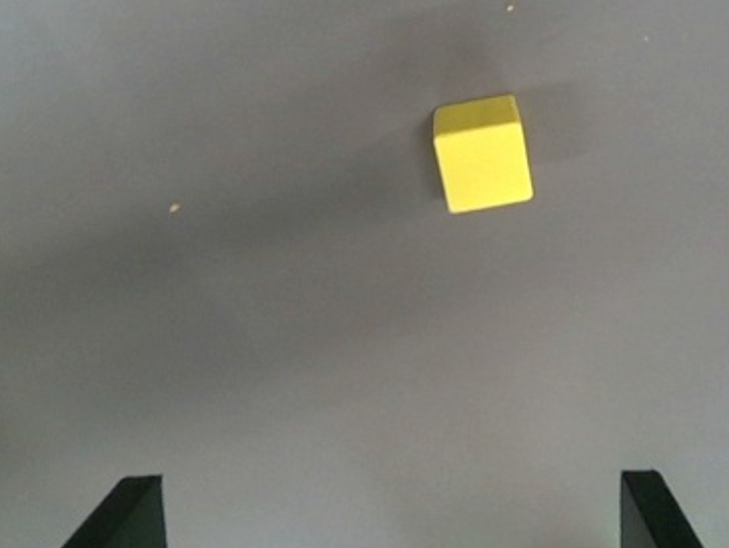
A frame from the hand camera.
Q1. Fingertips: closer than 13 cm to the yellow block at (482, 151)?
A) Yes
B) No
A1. B

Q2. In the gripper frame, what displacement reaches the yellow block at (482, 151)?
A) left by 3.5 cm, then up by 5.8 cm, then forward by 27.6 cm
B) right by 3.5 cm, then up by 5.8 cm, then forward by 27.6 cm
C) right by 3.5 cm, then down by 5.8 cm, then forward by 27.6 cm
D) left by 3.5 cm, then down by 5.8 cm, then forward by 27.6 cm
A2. B

